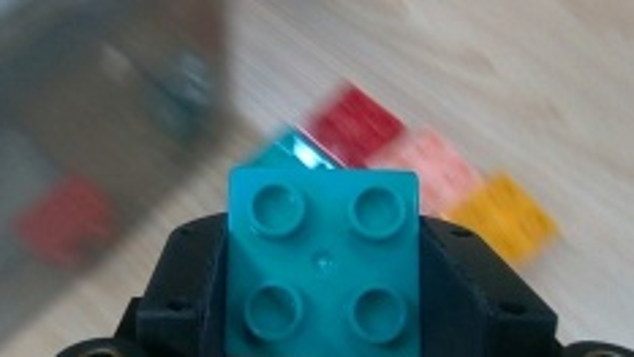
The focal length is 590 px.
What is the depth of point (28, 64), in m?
0.13
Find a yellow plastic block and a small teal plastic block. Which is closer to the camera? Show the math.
Yellow plastic block: pixel (499, 213), depth ≈ 21.9 cm
Small teal plastic block: pixel (322, 298), depth ≈ 10.5 cm
Compare the depths: 10.5 < 21.9
Answer: small teal plastic block
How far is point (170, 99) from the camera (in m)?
0.19
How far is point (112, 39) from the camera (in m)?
0.14
